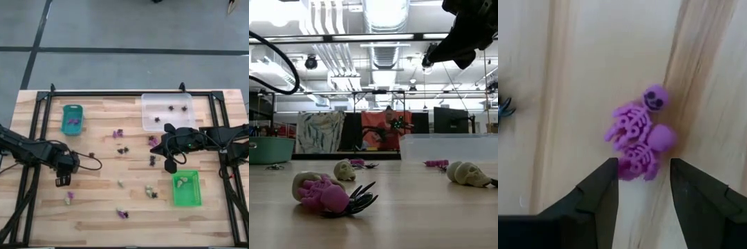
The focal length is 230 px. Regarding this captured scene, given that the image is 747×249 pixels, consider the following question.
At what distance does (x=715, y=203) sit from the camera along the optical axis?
0.210 feet

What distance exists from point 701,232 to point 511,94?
0.098m

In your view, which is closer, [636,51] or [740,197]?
[740,197]

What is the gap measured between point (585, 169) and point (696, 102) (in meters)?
0.064

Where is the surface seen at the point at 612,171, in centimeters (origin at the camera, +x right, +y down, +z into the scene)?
(-0.4, 1.8, 8.9)

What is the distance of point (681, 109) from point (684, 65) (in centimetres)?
2.0

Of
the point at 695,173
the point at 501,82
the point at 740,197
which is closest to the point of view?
the point at 740,197

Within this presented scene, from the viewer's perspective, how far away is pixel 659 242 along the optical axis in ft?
0.417

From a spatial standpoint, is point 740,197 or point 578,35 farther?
point 578,35

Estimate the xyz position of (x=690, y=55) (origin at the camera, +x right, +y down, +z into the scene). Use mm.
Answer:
(30, -31, 103)

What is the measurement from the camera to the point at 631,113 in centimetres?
10.4

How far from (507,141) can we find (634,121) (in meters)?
0.064

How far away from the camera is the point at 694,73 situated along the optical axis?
4.12 inches

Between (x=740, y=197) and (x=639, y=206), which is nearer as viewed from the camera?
(x=740, y=197)

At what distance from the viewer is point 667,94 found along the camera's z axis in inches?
4.17

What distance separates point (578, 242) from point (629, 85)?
76 millimetres

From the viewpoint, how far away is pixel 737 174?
0.382 feet

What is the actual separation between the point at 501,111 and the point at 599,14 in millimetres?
63

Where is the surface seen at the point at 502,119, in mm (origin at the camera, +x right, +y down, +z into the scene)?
(-58, -2, 112)

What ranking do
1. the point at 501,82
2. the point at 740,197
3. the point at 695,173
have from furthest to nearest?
1. the point at 501,82
2. the point at 695,173
3. the point at 740,197

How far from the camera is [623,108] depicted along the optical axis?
0.106 metres

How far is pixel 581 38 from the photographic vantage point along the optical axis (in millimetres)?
102

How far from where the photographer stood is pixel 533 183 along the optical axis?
120 mm
